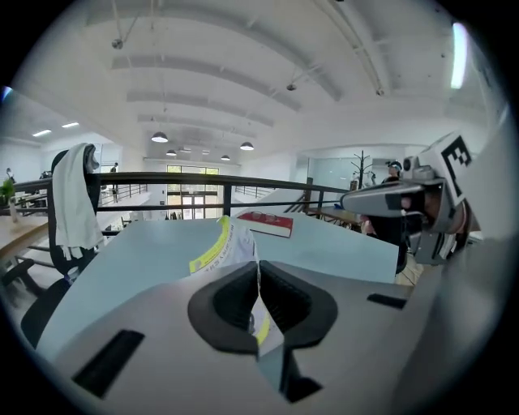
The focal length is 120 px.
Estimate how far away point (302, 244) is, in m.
0.492
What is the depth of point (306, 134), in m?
3.712
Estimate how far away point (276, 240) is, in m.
0.517
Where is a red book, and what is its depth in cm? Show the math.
Position in the image: (280, 227)
Edge pixels: (240, 219), (291, 228)
Size in pixels = sqrt((291 - 240)^2 + (228 - 219)^2) = 52 px
Real size: about 25.9 cm
Depth = focal length * real size / size in pixels = 120 * 25.9 / 52 = 59.8 cm
